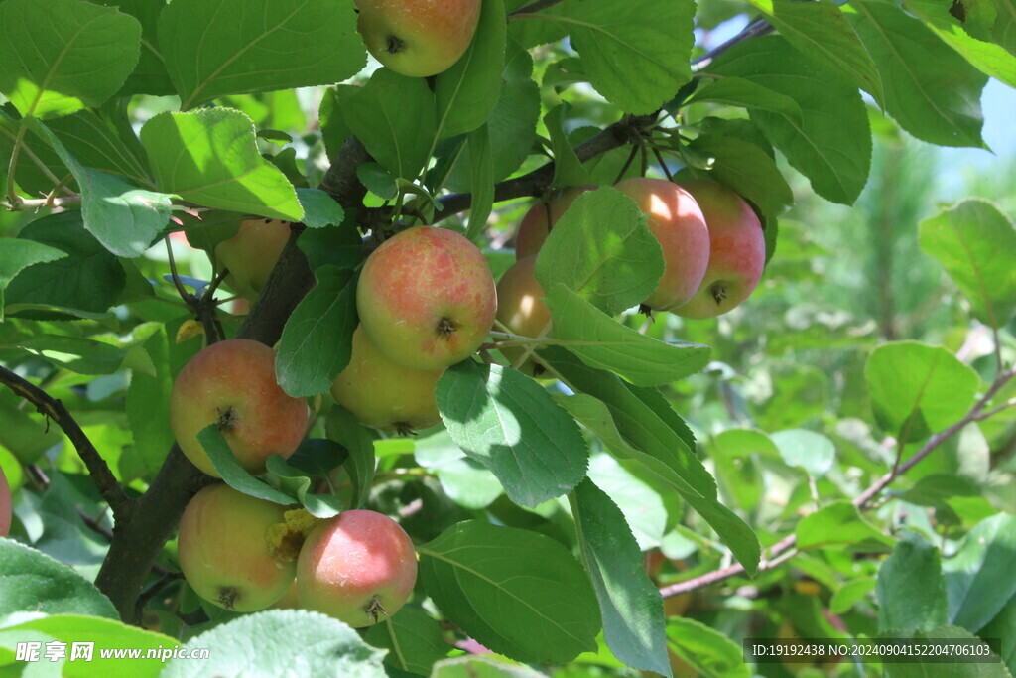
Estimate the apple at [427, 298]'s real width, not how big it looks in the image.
2.0 inches
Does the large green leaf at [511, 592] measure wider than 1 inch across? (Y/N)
Y
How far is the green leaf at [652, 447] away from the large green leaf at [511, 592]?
3.4 inches
